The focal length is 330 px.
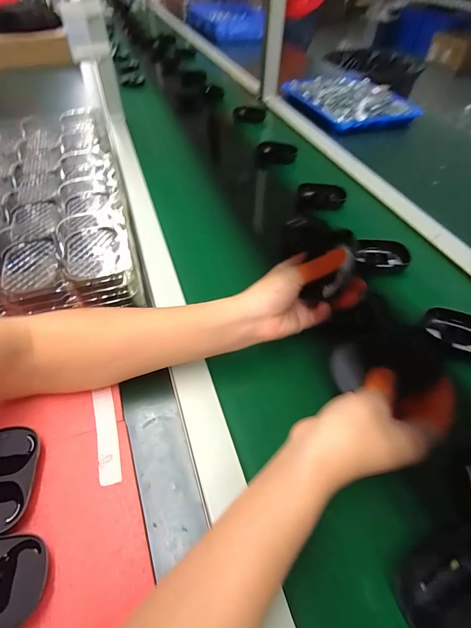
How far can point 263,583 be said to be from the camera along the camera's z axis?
0.201 m

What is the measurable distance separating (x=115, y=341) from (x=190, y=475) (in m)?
0.146

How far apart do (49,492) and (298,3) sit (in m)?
2.190

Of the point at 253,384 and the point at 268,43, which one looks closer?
the point at 253,384

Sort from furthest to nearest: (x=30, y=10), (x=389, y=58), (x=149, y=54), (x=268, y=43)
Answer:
(x=389, y=58), (x=149, y=54), (x=30, y=10), (x=268, y=43)

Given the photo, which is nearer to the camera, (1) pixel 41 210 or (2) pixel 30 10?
(1) pixel 41 210

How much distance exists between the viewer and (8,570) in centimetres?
23.7

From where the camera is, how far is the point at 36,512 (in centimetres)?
27.0

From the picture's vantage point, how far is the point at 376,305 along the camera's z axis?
0.440 m

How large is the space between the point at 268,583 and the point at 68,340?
0.821 ft

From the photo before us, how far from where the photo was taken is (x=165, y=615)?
0.637 feet

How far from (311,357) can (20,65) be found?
1.473 metres

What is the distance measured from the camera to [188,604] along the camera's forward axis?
196 millimetres

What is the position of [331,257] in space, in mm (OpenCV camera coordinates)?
(98, -57, 349)

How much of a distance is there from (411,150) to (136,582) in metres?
1.062

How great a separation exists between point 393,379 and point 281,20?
0.947 meters

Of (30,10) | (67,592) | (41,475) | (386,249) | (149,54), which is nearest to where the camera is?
(67,592)

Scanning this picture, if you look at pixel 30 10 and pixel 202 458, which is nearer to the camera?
pixel 202 458

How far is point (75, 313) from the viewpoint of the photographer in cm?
33.4

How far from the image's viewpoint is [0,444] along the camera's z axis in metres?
0.294

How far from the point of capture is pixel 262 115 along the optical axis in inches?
34.92

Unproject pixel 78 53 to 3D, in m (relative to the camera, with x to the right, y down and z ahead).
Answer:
(-0.352, -0.582, 0.745)

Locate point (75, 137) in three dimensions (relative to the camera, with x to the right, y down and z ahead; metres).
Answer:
(-0.288, -0.316, 0.594)
